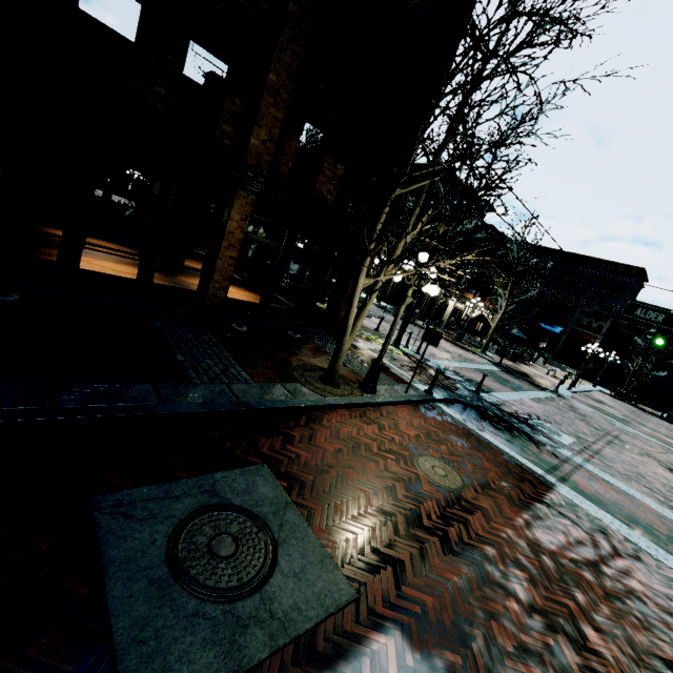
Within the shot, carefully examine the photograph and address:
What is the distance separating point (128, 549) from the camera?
9.98 ft

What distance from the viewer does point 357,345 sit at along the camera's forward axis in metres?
13.1

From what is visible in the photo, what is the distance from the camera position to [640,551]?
6.36 m

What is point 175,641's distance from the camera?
2.54 m

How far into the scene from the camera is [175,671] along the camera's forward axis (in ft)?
7.82

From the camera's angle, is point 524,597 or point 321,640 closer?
point 321,640

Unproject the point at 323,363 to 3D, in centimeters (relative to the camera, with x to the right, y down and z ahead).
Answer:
(-37, 76, 956)

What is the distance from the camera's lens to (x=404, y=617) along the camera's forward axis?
3393mm

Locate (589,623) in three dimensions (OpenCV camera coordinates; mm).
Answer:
(3177, 3599, 4227)

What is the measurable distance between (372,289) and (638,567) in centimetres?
698

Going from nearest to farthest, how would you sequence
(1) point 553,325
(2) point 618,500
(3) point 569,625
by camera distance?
(3) point 569,625, (2) point 618,500, (1) point 553,325

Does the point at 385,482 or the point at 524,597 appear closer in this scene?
the point at 524,597

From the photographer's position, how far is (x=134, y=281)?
8.21 meters

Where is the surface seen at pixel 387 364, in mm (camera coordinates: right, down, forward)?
(1828, 999, 12062)

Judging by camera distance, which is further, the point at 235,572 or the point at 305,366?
the point at 305,366

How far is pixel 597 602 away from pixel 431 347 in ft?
51.4

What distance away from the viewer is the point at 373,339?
50.5 feet

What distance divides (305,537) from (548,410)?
15.1 metres

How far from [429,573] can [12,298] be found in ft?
27.6

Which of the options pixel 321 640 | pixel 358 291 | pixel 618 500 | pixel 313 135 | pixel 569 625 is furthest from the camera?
pixel 313 135

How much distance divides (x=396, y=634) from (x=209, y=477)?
102 inches

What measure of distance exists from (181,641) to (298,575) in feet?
3.80

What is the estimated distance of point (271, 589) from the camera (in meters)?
3.17
